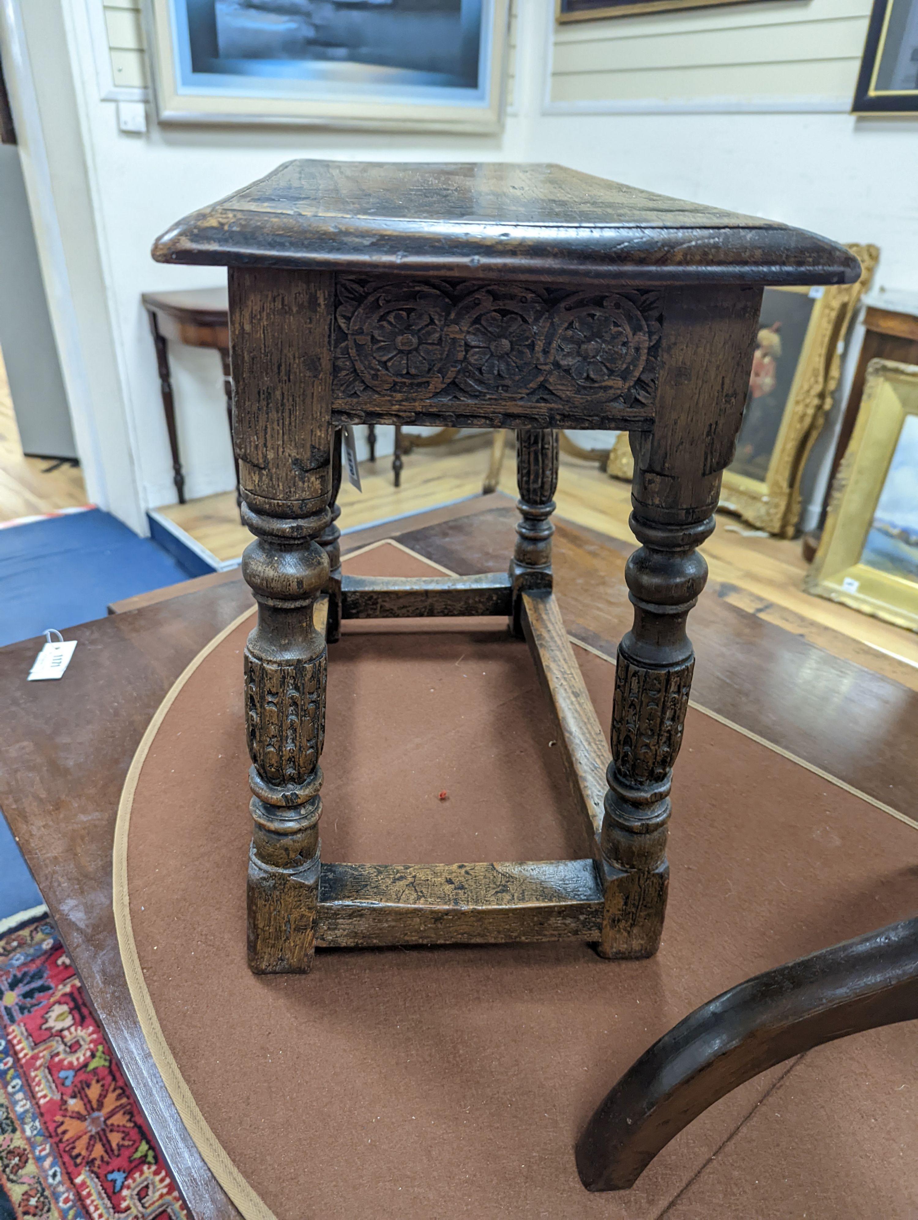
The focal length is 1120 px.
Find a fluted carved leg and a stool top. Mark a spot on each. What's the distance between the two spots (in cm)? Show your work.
Fluted carved leg: at (283, 591), depth ≈ 59.3 cm
Stool top: at (494, 229), depth ≈ 51.8 cm
Offset across the image ≈ 19.8 cm
Depth offset = 59.3 − 51.8 = 7.5 cm
Total distance = √(offset across the image² + depth offset²) = √(19.8² + 7.5²) = 21.2 cm
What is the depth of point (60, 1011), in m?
0.887
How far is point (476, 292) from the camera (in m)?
0.541
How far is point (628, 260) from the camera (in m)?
0.517
